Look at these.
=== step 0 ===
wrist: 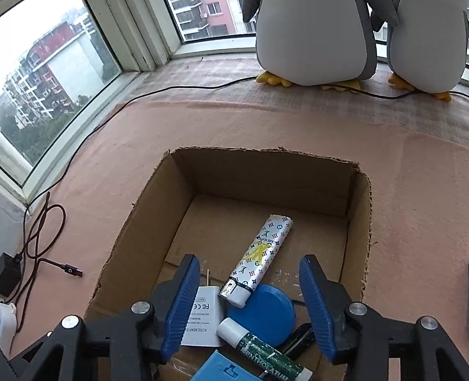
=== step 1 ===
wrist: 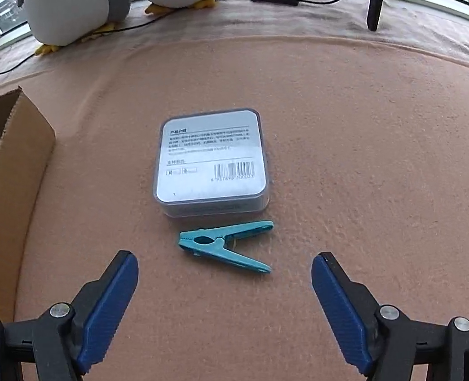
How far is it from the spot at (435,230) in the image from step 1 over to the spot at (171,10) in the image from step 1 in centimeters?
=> 40.9 centimeters
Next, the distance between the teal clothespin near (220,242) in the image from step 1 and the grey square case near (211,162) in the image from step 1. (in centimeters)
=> 4.9 centimeters
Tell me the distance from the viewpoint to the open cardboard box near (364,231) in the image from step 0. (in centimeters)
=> 13.5 centimeters
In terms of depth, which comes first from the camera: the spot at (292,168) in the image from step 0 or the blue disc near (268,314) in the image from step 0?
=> the blue disc near (268,314) in the image from step 0
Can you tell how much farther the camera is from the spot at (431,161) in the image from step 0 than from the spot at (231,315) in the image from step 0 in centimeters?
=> 4.2 centimeters
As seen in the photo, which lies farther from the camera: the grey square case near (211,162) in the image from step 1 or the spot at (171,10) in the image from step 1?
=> the spot at (171,10) in the image from step 1
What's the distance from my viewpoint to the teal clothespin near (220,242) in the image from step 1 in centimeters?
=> 15.6 centimeters
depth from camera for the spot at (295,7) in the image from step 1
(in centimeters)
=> 31.0 centimeters
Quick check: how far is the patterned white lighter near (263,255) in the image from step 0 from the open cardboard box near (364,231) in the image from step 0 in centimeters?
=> 7.5 centimeters
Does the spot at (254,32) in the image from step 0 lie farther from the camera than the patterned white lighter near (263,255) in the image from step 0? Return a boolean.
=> true
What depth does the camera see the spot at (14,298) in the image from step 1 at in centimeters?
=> 15.1 centimeters
